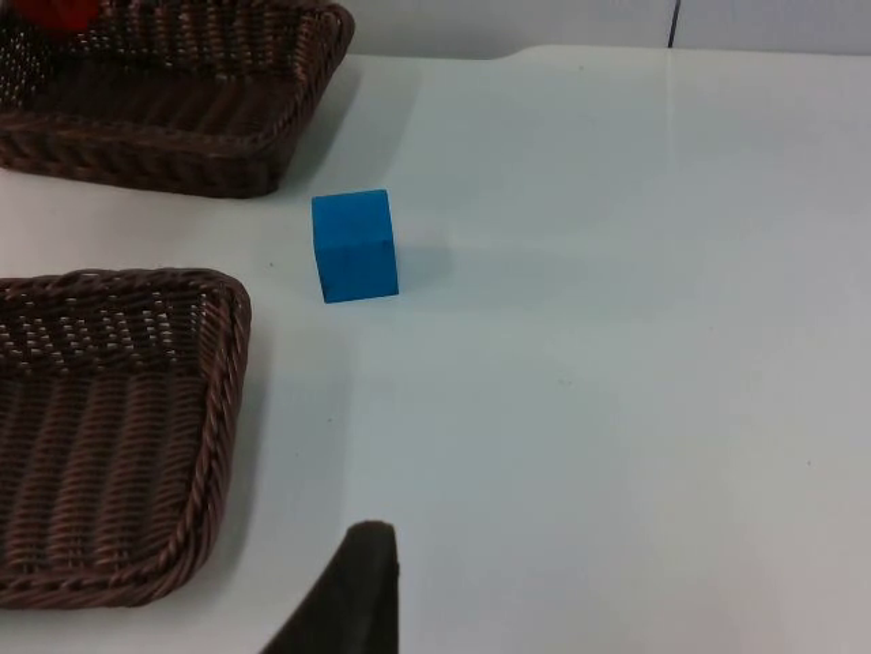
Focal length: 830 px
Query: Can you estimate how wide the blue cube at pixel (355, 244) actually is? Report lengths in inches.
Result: ~1.9 in
